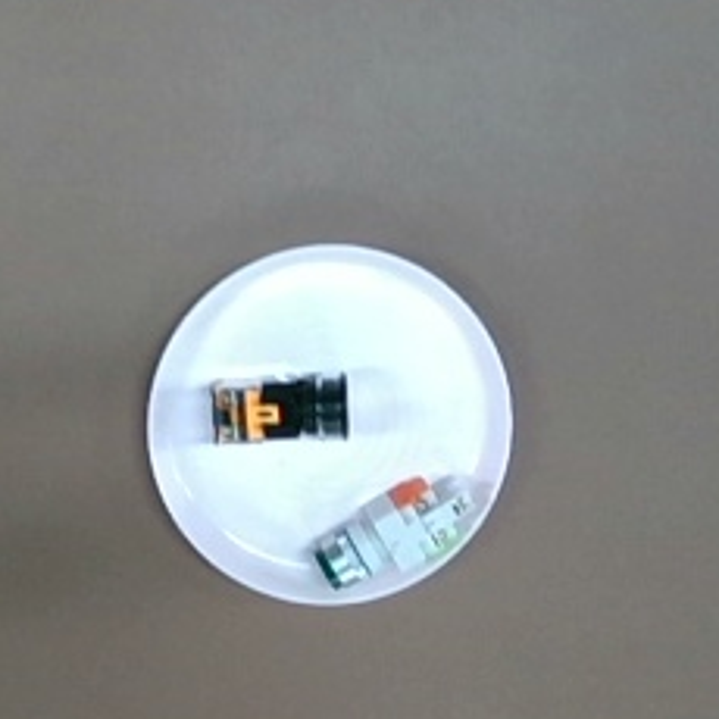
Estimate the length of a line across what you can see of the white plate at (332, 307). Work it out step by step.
Actual span ≈ 18.3 cm
Edges: (203, 553), (457, 299)
Span in the image = sqrt((457 - 203)^2 + (553 - 299)^2) = 359 px
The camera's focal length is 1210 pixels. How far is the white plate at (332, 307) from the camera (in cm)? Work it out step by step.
Depth = focal length * actual span / span in the image = 1210 * 18.3 / 359 = 61.7 cm
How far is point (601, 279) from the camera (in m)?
0.62
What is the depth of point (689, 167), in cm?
61.1
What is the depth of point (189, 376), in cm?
62.0
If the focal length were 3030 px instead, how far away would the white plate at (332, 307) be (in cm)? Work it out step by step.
Depth = focal length * actual span / span in the image = 3030 * 18.3 / 359 = 154.5 cm
